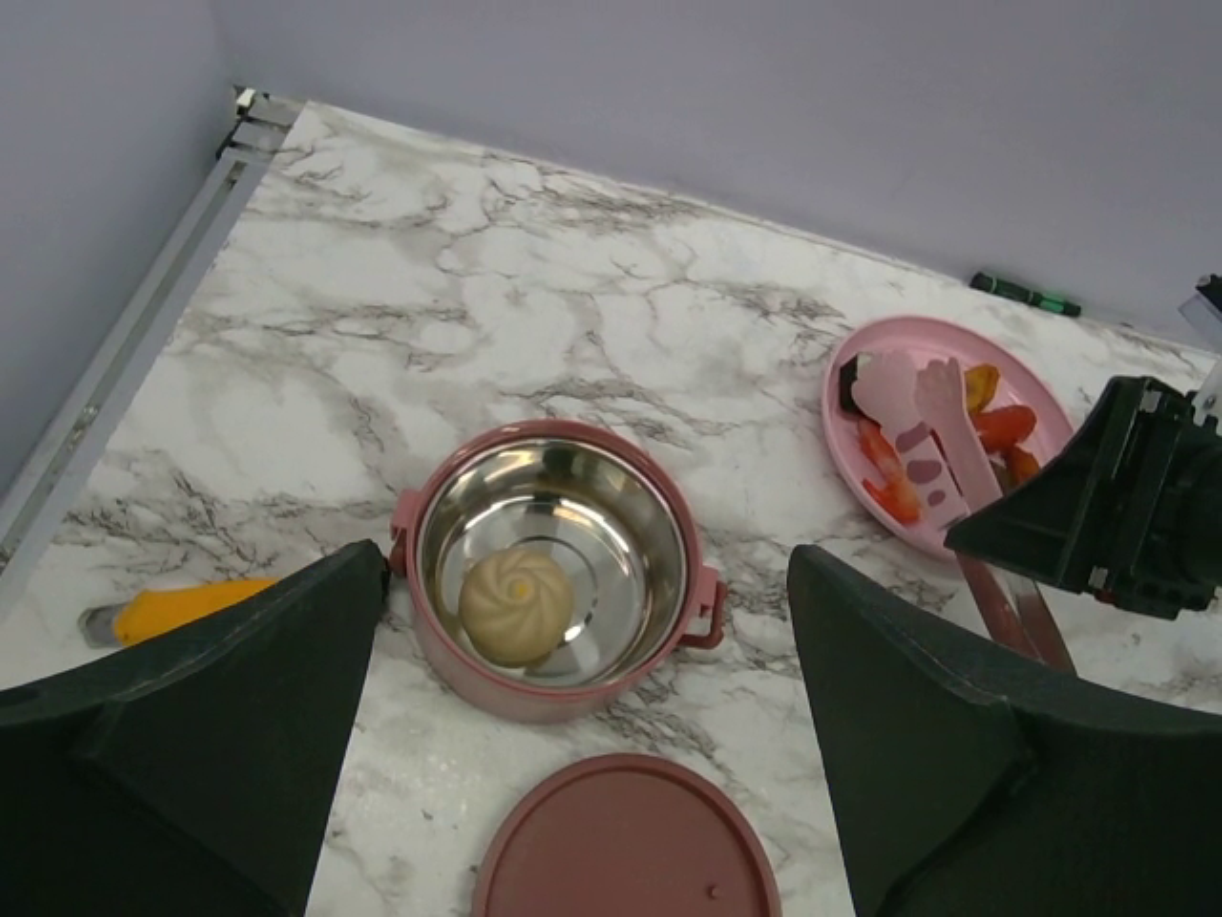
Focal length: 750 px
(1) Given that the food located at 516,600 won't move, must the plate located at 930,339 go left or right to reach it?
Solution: Left.
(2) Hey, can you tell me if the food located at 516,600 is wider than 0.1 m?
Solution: No.
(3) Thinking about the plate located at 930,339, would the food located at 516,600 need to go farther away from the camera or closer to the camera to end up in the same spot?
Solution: Farther.
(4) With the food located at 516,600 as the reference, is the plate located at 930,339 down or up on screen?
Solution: Up.
